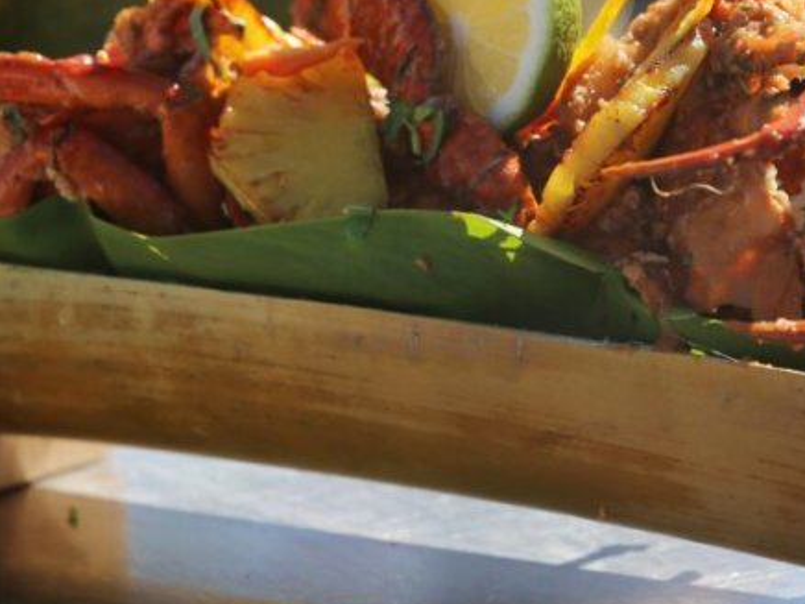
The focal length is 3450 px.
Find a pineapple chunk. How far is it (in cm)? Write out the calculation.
Pixel: (300, 135)
Edges: (279, 220), (322, 47)
Span in pixels = √((322 - 279)² + (220 - 47)²) = 178 px
Physical span ≈ 4.2 cm
Depth = focal length × physical span / span in pixels = 3450 × 4.2 / 178 = 81.4 cm
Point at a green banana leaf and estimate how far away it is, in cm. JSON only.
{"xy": [309, 266], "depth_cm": 80.2}
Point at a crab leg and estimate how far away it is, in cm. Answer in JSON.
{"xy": [418, 48], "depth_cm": 82.2}
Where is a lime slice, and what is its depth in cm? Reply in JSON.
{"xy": [499, 0], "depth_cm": 81.2}
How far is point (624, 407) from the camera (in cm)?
76.8
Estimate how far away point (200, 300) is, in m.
0.81
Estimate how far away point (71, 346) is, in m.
0.83
